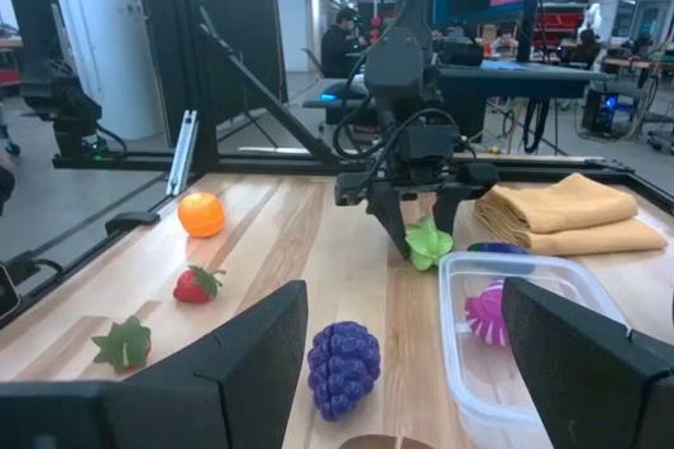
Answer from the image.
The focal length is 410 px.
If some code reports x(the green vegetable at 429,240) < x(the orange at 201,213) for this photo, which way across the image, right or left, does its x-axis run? left
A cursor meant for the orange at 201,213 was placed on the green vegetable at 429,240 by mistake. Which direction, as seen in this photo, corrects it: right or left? left
